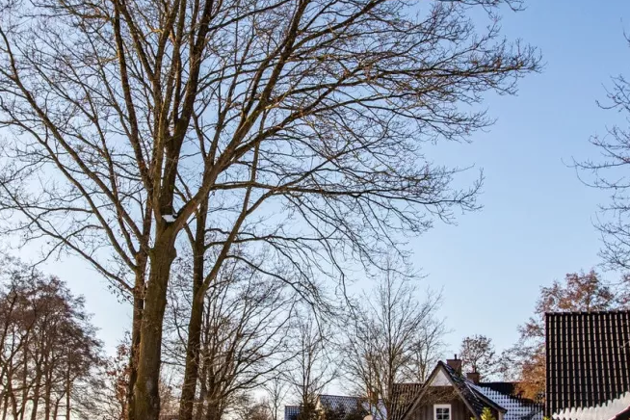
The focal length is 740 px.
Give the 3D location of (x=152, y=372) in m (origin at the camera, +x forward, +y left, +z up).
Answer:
(9.97, 2.26, -2.26)

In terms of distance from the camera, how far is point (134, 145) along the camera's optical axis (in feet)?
38.7

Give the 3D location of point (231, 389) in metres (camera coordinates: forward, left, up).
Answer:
(27.36, 3.19, -6.80)

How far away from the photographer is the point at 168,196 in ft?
35.1

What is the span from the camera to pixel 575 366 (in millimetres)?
21826

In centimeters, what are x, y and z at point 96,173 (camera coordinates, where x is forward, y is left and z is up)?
(1217, 366, 58)

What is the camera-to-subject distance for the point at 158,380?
10140 millimetres

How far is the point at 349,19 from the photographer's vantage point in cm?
1124

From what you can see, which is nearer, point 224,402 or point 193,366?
point 193,366

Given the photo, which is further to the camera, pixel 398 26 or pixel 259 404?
pixel 259 404

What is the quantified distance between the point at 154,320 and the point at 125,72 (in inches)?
159

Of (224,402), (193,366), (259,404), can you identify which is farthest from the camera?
(259,404)

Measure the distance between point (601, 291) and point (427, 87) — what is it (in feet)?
93.1

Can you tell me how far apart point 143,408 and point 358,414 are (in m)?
35.1

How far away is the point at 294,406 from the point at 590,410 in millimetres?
54573

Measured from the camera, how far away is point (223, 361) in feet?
102

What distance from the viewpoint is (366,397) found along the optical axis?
3415 cm

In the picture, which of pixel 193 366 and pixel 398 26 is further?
pixel 193 366

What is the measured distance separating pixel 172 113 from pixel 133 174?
1.74 meters

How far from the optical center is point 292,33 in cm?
1112

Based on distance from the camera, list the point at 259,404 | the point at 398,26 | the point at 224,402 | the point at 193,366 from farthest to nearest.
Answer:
the point at 259,404 → the point at 224,402 → the point at 193,366 → the point at 398,26

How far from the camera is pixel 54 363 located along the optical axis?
3783 centimetres

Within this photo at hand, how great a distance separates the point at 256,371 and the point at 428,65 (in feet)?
81.2
